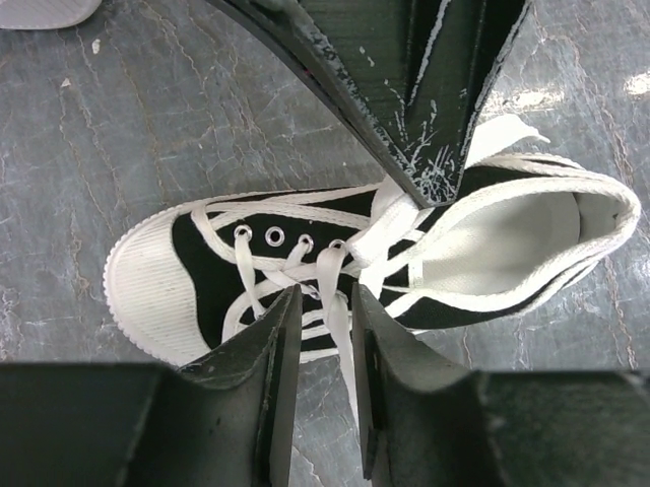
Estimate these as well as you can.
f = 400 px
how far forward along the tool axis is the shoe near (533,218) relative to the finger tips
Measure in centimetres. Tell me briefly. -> Still 5.1 centimeters.
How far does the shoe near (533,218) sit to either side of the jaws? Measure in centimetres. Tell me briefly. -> Close to 10.0 centimeters right.
